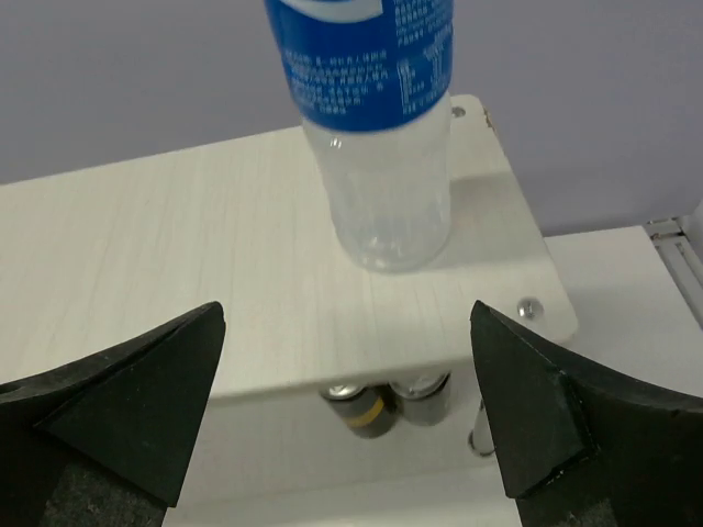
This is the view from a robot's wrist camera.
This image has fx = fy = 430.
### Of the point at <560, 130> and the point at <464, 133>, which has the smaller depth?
point at <464, 133>

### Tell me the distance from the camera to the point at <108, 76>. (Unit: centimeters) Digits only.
41.5

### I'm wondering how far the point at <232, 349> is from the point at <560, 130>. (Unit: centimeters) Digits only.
45.4

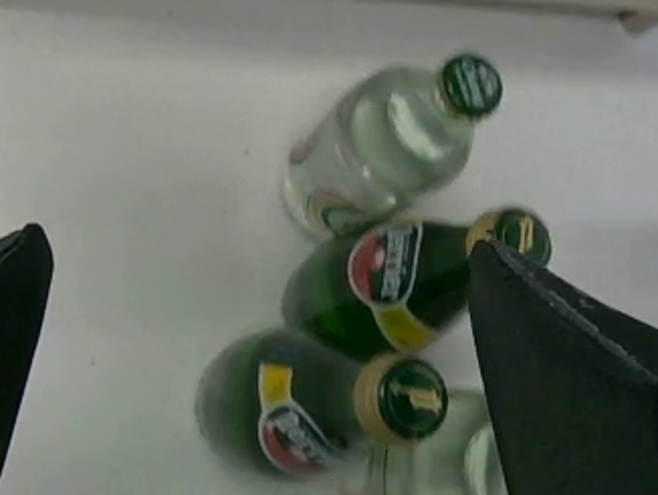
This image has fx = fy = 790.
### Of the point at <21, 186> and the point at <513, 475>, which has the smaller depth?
point at <513, 475>

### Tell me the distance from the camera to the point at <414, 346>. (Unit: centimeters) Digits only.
36.0

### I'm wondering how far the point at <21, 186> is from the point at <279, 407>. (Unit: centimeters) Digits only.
19.2

